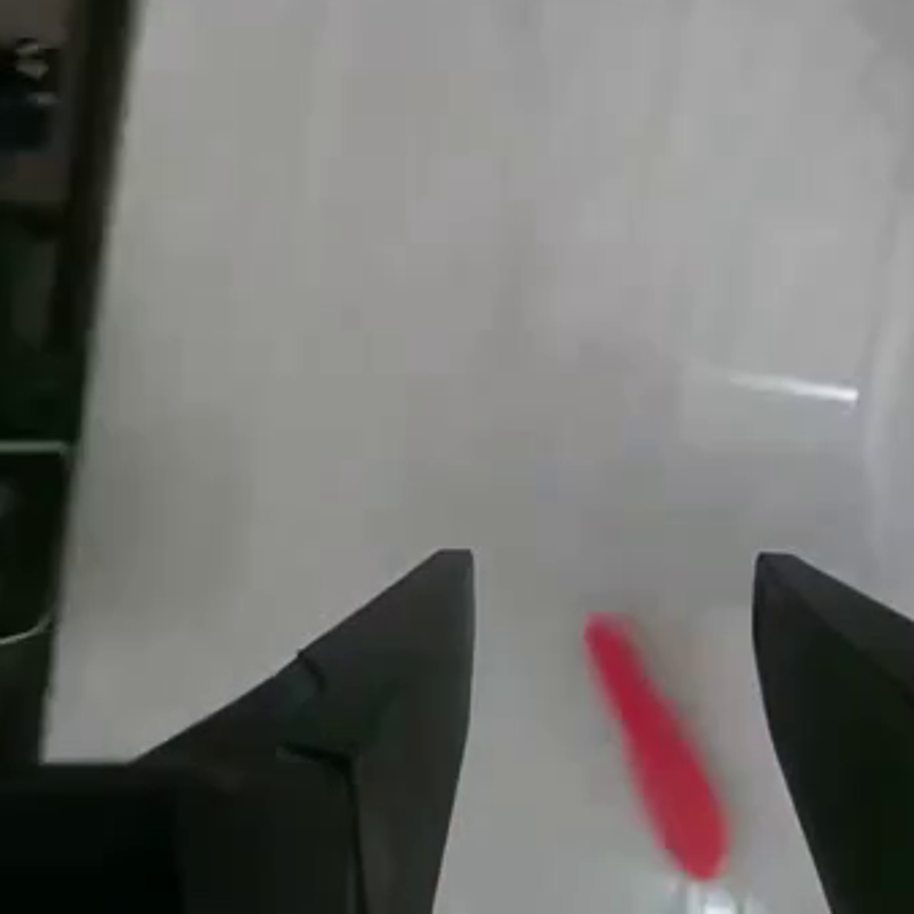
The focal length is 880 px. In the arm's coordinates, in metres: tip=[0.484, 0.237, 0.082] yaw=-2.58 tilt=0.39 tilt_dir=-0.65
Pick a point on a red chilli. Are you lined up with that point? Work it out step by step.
Red chilli: at (655, 747)
Going straight down, the gripper lands at: (641, 523)
Error right in the image ~ 0.003 m
Error up in the image ~ -0.046 m
Image right, in the arm's axes = (cos(yaw), sin(yaw)) = (cos(-2.58), sin(-2.58)) = (-0.846, -0.533)
Image up, in the arm's axes = (-sin(yaw), cos(yaw)) = (0.533, -0.846)
Move = error right * image right + error up * image up = 0.003 * (-0.846, -0.533) + (-0.046) * (0.533, -0.846) = (-0.027, 0.037) m
New position = tip + move = (0.484, 0.237) + (-0.027, 0.037) = (0.457, 0.274) m
Distance to move = sqrt((-0.027)**2 + 0.037**2) = 0.046 m
Lined up (within 0.02 m)? 0.046 >= 0.02, so no
